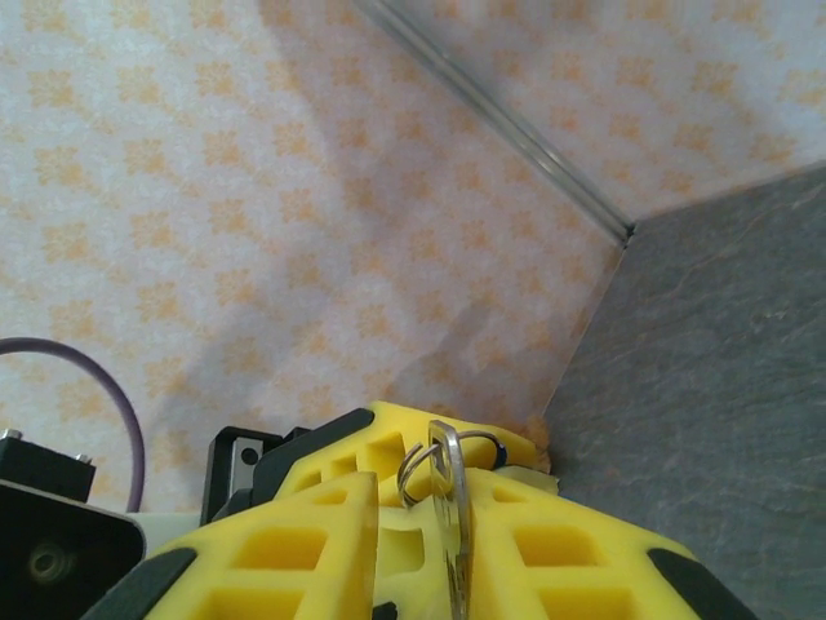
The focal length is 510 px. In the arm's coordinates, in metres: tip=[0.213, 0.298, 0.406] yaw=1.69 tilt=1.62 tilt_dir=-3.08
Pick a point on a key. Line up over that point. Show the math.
Key: at (449, 517)
Going straight down, the gripper lands at: (441, 509)
Offset right in the picture ~ 0.004 m
Offset up in the picture ~ -0.007 m
Picture right, in the arm's axes = (cos(yaw), sin(yaw)) = (cos(1.69), sin(1.69)) = (-0.119, 0.993)
Picture up, in the arm's axes = (-sin(yaw), cos(yaw)) = (-0.993, -0.119)
Move = offset right * picture right + offset up * picture up = 0.004 * (-0.119, 0.993) + (-0.007) * (-0.993, -0.119) = (0.006, 0.005) m
Goal = tip + move = (0.213, 0.298) + (0.006, 0.005) = (0.219, 0.303) m
Distance to move = sqrt(0.006**2 + 0.005**2) = 0.008 m
Lined up to begin with (within 0.02 m)? 0.008 < 0.02, so yes
